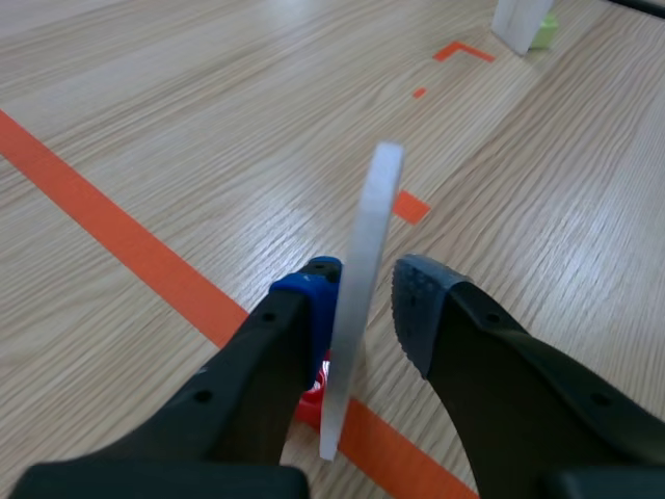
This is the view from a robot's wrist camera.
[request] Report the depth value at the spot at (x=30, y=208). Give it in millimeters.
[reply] 204 millimeters.
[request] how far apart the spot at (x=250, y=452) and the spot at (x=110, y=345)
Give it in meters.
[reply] 0.113 meters or so.
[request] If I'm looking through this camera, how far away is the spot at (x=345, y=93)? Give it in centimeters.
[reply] I'd say 29.0 centimeters.
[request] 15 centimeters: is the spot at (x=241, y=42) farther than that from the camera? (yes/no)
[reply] yes
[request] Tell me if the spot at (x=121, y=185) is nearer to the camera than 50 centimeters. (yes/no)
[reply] yes
